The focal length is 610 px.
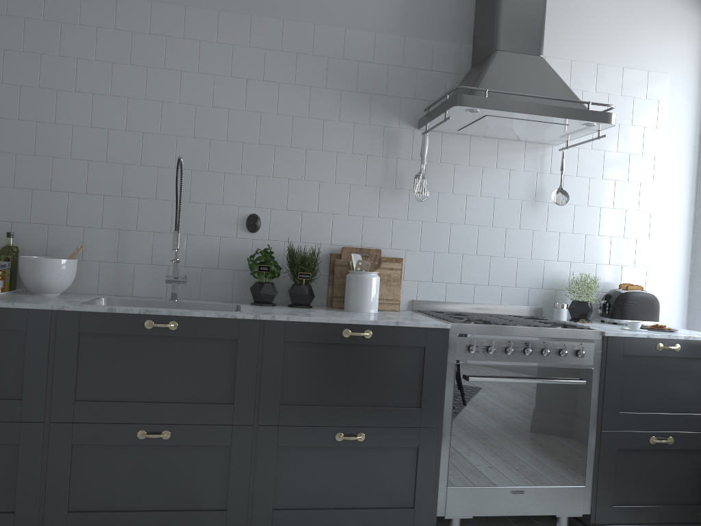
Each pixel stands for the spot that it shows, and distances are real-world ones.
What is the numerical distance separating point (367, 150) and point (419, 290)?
82 centimetres

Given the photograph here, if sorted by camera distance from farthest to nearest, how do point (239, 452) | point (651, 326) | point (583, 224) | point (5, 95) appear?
point (583, 224), point (651, 326), point (5, 95), point (239, 452)

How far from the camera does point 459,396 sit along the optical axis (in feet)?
9.12

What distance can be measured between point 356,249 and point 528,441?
4.21ft

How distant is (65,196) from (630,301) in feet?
9.97

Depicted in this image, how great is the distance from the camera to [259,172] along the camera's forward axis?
3.20 metres

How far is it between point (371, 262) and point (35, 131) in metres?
1.80

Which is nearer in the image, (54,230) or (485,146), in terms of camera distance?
(54,230)

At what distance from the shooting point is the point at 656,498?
9.80 feet

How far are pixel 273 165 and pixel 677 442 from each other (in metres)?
2.47

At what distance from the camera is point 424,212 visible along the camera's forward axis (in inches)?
133

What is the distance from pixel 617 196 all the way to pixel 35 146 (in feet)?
10.5

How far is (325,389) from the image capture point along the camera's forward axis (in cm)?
267

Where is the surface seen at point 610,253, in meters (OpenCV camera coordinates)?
(1.54, -0.06, 3.59)

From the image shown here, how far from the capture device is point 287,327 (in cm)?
262

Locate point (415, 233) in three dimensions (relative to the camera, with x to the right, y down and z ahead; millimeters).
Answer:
(358, -165, 3360)

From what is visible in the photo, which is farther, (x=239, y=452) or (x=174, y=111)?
(x=174, y=111)

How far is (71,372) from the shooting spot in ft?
8.07

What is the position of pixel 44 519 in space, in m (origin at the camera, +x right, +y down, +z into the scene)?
(-1.23, 1.03, 2.45)

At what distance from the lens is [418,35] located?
334 centimetres

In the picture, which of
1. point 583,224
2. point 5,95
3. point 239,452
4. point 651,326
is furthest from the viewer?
point 583,224

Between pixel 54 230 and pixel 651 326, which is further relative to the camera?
pixel 651 326

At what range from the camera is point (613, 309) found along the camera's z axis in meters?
3.39
